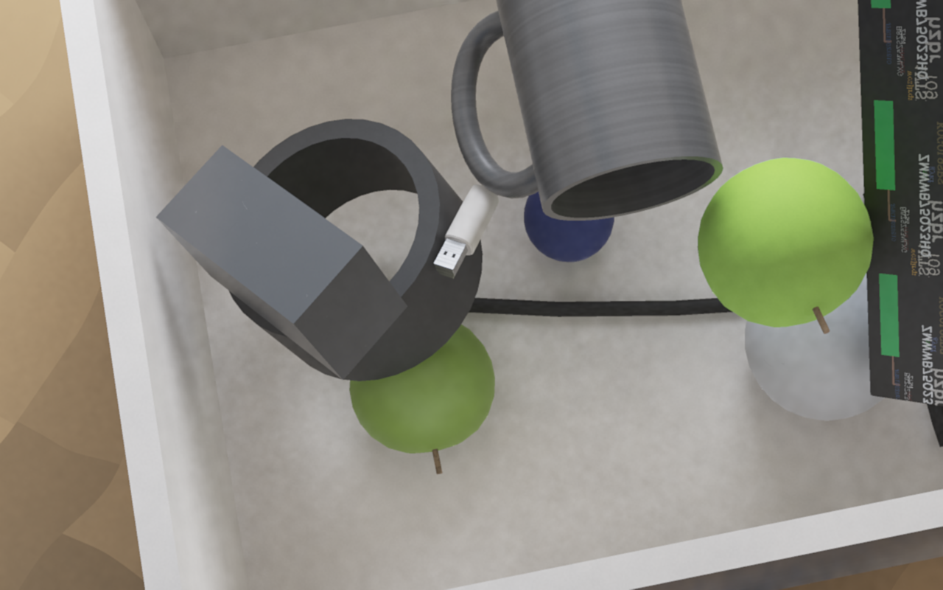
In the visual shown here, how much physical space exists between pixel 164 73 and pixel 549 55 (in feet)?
0.80

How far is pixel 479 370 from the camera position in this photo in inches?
26.50

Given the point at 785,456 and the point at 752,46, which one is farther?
the point at 752,46

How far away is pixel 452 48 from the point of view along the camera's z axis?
762mm

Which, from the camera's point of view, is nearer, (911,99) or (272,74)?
(911,99)

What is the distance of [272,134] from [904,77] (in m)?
0.29

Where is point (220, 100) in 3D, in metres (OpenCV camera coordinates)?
(-0.114, -0.088, 0.757)

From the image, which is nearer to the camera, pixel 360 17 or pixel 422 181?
pixel 422 181

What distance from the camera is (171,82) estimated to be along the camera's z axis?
760mm

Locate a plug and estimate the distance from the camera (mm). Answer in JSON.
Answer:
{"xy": [466, 229], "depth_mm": 624}

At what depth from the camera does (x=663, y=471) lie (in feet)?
2.33

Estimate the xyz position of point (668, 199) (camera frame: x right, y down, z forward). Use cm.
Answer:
(7.3, -3.5, 61.6)

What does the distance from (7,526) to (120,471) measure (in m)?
0.05

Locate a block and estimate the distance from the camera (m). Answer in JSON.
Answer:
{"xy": [284, 260], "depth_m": 0.582}

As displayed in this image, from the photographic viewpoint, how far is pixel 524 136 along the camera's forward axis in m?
0.75

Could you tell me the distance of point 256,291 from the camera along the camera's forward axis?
58.0 cm

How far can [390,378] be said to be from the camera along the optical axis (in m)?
0.66

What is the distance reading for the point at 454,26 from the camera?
2.509 ft

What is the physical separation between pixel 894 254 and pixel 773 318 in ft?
0.18
